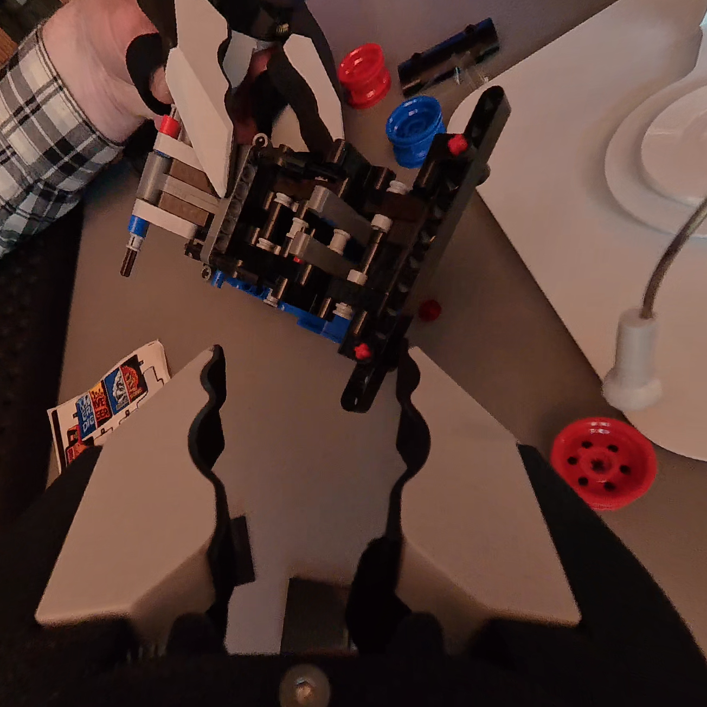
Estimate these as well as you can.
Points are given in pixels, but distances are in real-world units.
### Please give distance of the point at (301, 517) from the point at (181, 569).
Around 0.152 metres.

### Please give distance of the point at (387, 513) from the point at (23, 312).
Around 0.336 metres.

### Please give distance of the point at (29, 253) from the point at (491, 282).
Around 0.394 metres.

